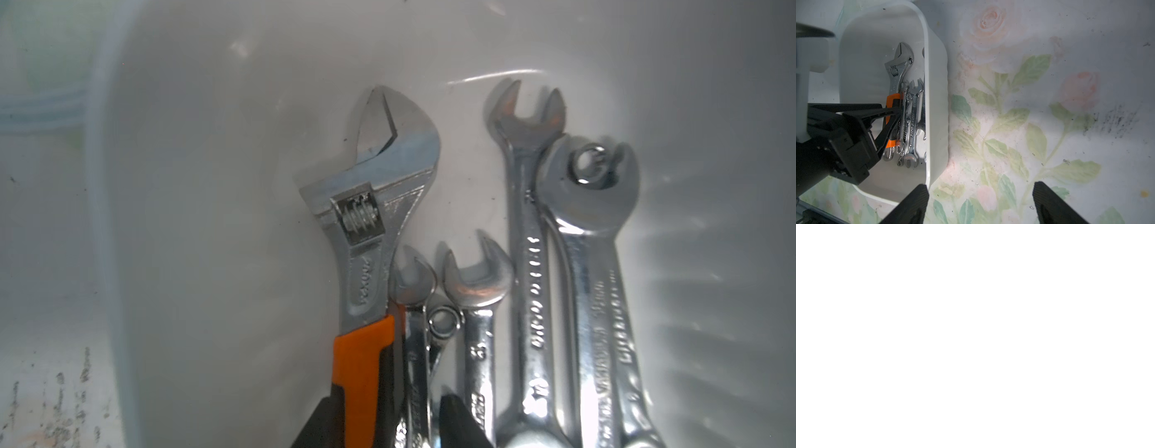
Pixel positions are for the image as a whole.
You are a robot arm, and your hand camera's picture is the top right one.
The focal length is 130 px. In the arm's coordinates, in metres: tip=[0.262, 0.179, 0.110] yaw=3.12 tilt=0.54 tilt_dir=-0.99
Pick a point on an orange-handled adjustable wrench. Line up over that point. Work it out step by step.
Orange-handled adjustable wrench: at (899, 66)
Going straight down, the gripper lands at: (997, 148)
Offset right in the image ≈ -0.188 m
Offset up in the image ≈ 0.130 m
Image right, in the arm's axes = (cos(yaw), sin(yaw)) = (cos(3.12), sin(3.12)) = (-1.000, 0.022)
Image up, in the arm's axes = (-sin(yaw), cos(yaw)) = (-0.022, -1.000)
Move = offset right × image right + offset up × image up = -0.188 × (-1.000, 0.022) + 0.130 × (-0.022, -1.000) = (0.185, -0.134) m
Goal = tip + move = (0.262, 0.179) + (0.185, -0.134) = (0.447, 0.045) m
Length of the move = √(0.185² + (-0.134)²) = 0.228 m
Lined up before moving (within 0.02 m)? 0.228 ≥ 0.02, so no
